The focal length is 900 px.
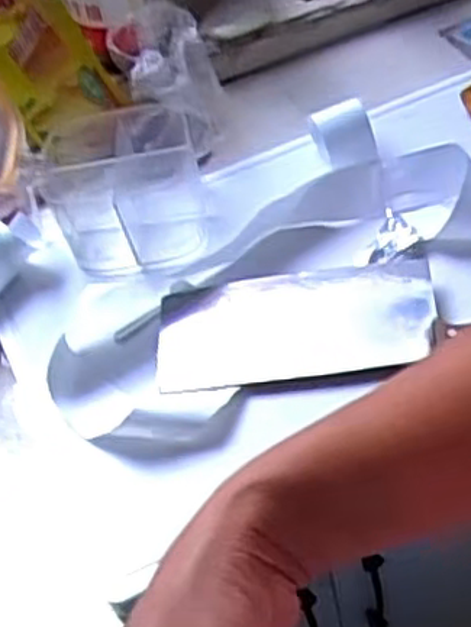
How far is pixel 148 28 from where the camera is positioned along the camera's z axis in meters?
0.94

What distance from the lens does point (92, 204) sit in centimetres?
84.0

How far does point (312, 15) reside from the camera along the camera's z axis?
107.0cm

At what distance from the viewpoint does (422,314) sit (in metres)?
0.73

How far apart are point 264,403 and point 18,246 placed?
284 mm

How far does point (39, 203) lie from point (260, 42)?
13.98 inches

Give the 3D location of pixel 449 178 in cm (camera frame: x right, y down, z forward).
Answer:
(19.5, -12.1, 82.0)

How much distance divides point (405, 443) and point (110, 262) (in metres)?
0.52

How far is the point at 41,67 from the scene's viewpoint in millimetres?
920

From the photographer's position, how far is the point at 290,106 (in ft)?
3.47

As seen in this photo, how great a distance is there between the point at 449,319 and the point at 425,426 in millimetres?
383

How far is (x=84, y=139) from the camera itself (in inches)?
37.12

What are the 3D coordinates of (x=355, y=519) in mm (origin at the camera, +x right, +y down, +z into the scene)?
(47, 80, 341)

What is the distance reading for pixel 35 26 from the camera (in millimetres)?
902

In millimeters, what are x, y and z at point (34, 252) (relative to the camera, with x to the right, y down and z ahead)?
(-175, -50, 844)

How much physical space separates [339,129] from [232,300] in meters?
0.23

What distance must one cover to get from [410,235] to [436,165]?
3.02 inches

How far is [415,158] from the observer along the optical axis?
32.30 inches
